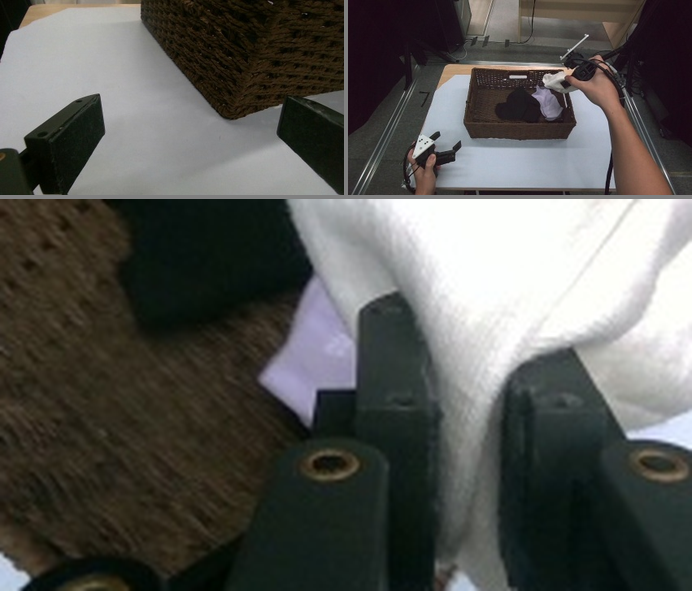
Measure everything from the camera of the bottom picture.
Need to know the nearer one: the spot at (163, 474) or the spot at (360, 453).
spot at (360, 453)
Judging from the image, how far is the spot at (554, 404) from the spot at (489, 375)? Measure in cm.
1.2
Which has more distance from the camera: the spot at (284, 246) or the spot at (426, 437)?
spot at (284, 246)
